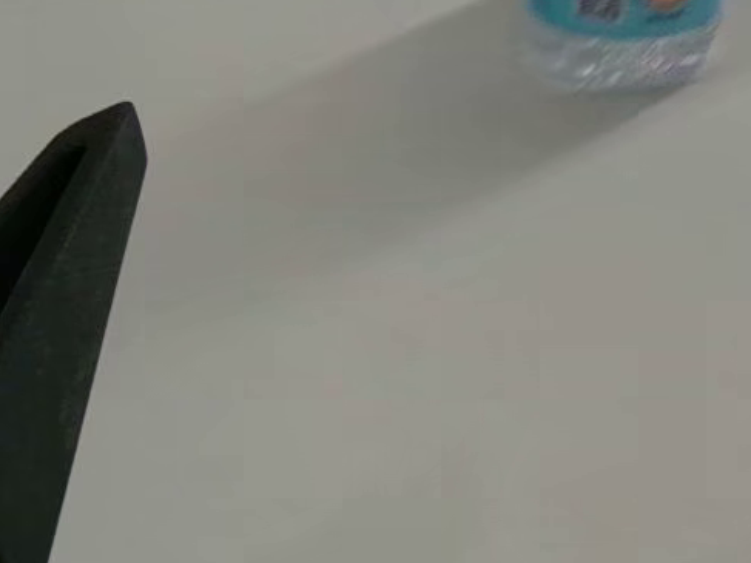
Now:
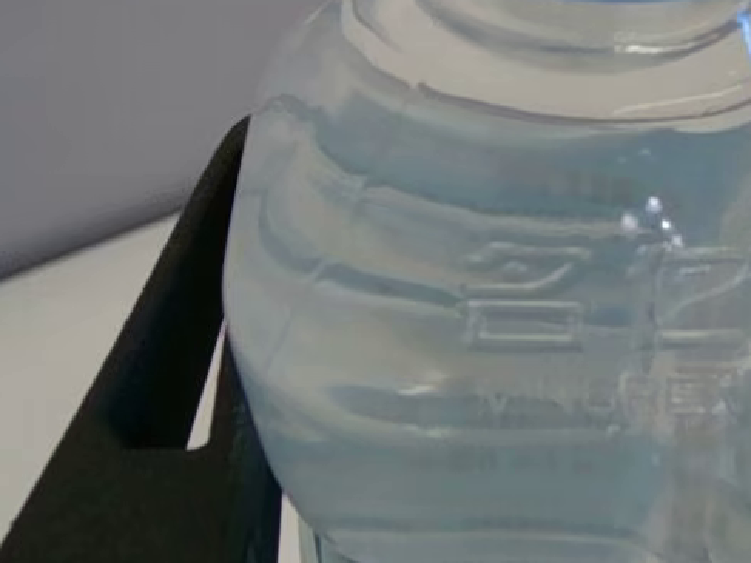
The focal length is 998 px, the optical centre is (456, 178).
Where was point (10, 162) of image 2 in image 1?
out of view
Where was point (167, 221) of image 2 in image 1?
out of view
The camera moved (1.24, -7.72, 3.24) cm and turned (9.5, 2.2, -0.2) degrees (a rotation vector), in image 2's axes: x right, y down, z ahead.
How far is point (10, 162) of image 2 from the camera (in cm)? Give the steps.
Match in image 1: out of view, so can't triangulate
Estimated depth ≈ 30.5 cm
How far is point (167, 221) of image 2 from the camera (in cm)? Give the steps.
Match in image 1: out of view, so can't triangulate
Estimated depth ≈ 35.2 cm
